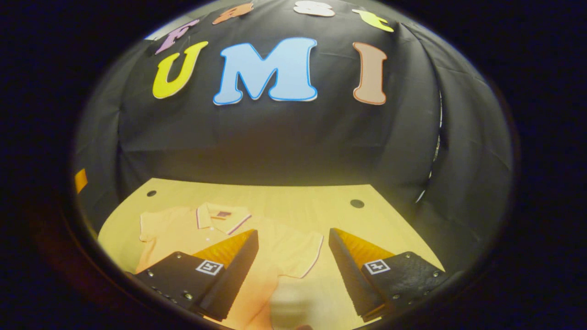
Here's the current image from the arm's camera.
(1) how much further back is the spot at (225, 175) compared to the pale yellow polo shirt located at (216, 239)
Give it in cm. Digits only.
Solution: 24.4
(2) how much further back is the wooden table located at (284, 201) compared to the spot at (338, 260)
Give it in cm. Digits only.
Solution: 38.5
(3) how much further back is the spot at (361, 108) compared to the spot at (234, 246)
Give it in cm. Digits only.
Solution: 33.7
